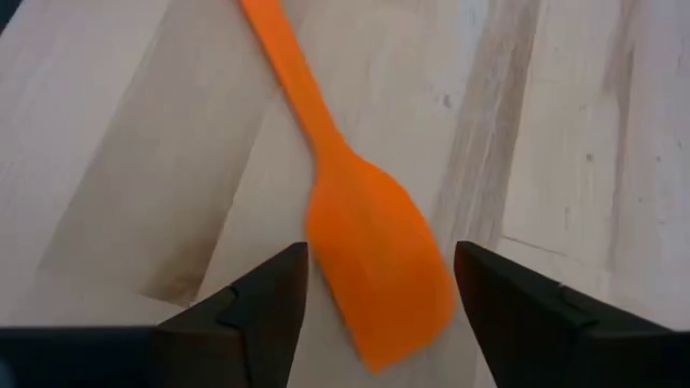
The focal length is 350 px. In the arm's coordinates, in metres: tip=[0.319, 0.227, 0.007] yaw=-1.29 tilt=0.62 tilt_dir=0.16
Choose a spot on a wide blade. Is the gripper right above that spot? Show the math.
Wide blade: at (376, 274)
Spot straight below the gripper: (374, 257)
Error right in the picture ≈ 0.001 m
Error up in the picture ≈ -0.005 m
Picture right, in the arm's axes = (cos(yaw), sin(yaw)) = (cos(-1.29), sin(-1.29)) = (0.277, -0.961)
Picture up, in the arm's axes = (-sin(yaw), cos(yaw)) = (0.961, 0.277)
Move = error right × picture right + error up × picture up = 0.001 × (0.277, -0.961) + (-0.005) × (0.961, 0.277) = (-0.005, -0.002) m
Goal = tip + move = (0.319, 0.227) + (-0.005, -0.002) = (0.314, 0.225) m
Distance to move = √((-0.005)² + (-0.002)²) = 0.005 m
Lined up (within 0.02 m)? 0.005 < 0.02, so yes
